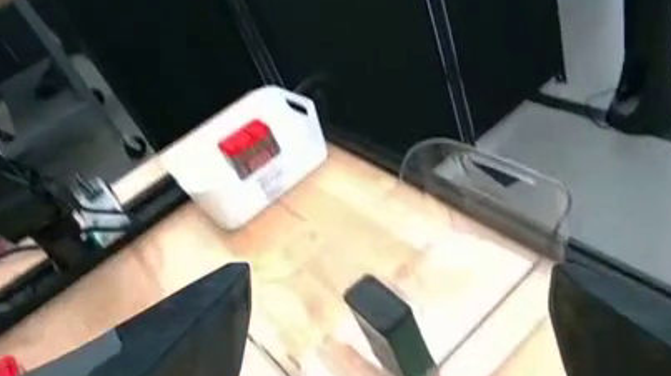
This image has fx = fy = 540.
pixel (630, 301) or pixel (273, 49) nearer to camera Pixel (630, 301).
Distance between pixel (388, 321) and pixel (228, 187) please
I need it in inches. 12.8 inches.
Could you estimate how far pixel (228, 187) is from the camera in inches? 26.1 inches.
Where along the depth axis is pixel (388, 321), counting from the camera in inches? 16.0 inches.
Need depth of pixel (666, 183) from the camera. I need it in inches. 61.7 inches.
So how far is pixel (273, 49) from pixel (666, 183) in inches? 47.9 inches.
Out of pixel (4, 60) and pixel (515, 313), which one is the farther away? Pixel (4, 60).
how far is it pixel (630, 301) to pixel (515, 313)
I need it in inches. 16.2 inches.
